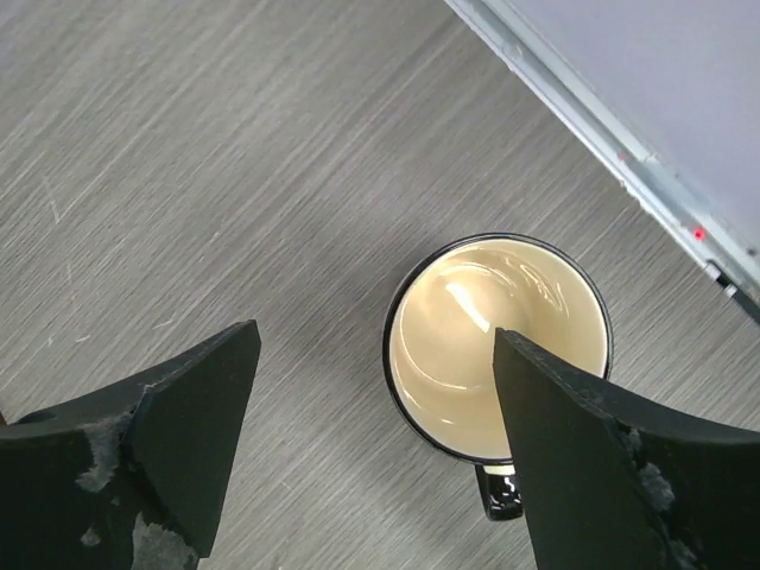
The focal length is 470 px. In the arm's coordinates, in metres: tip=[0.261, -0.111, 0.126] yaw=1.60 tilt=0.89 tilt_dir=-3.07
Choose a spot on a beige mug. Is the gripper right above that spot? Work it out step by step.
Beige mug: pixel (483, 284)
Where the gripper would land: (386, 318)
Error right in the picture ≈ 0.054 m
Error up in the picture ≈ 0.019 m
Picture right, in the arm's axes = (cos(yaw), sin(yaw)) = (cos(1.60), sin(1.60)) = (-0.029, 1.000)
Picture up, in the arm's axes = (-sin(yaw), cos(yaw)) = (-1.000, -0.029)
Move = error right · picture right + error up · picture up = 0.054 · (-0.029, 1.000) + 0.019 · (-1.000, -0.029) = (-0.021, 0.053) m
Target = tip + move = (0.261, -0.111) + (-0.021, 0.053) = (0.240, -0.058) m
Distance to move = √((-0.021)² + 0.053²) = 0.057 m
Lined up (within 0.02 m)? 0.057 ≥ 0.02, so no
